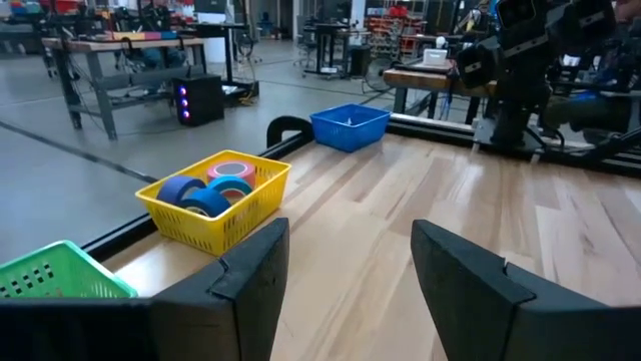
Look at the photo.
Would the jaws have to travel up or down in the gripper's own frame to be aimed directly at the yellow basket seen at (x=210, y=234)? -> Down.
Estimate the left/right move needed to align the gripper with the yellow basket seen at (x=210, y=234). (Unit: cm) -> 12 cm left.
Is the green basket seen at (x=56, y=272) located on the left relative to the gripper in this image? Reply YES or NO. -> YES.
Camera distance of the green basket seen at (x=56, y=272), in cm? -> 26 cm.
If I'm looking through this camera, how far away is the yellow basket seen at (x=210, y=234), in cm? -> 32 cm.
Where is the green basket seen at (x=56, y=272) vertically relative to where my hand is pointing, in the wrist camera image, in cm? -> 10 cm down.
